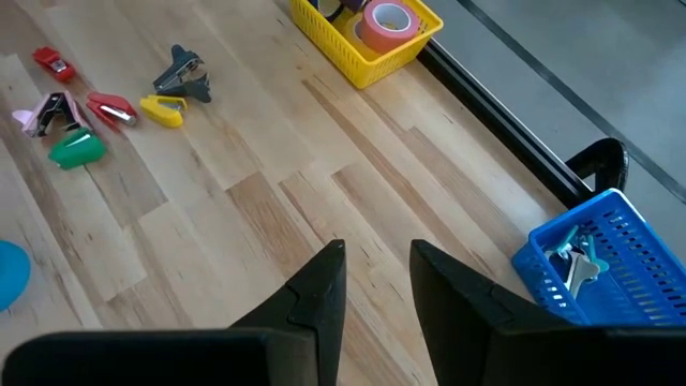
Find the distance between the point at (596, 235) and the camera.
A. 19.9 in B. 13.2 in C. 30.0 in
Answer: B. 13.2 in
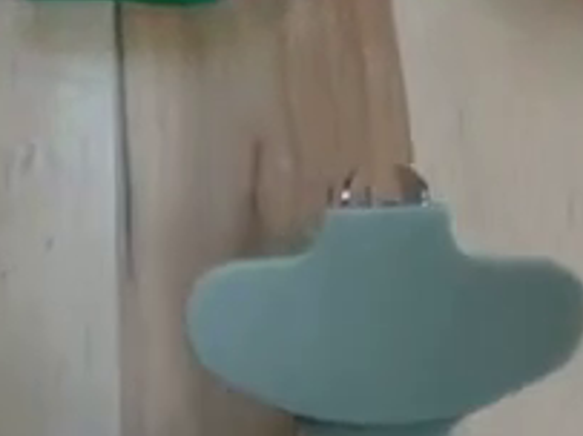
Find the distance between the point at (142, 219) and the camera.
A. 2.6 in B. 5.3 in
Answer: B. 5.3 in
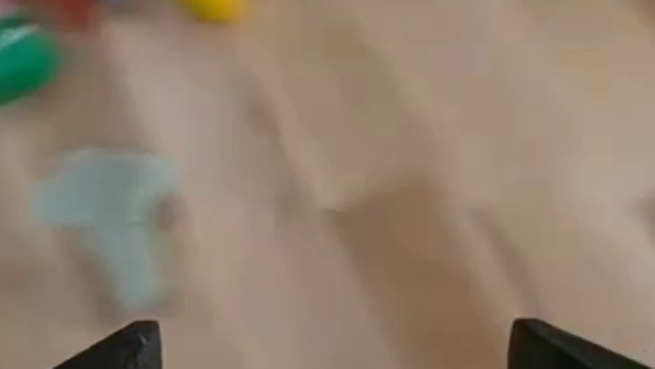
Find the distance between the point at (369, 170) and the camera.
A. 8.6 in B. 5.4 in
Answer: A. 8.6 in
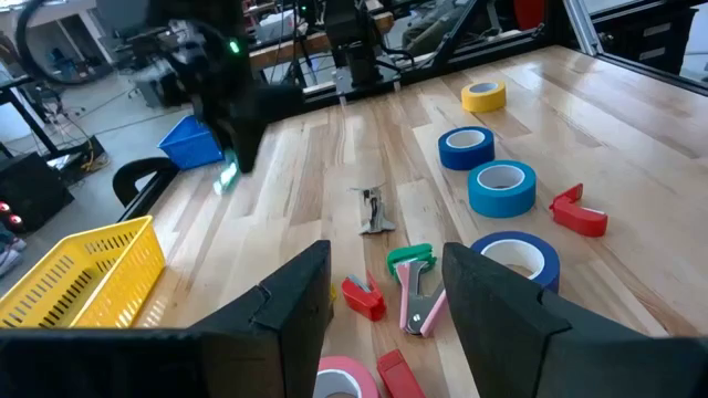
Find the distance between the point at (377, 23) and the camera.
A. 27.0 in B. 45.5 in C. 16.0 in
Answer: A. 27.0 in
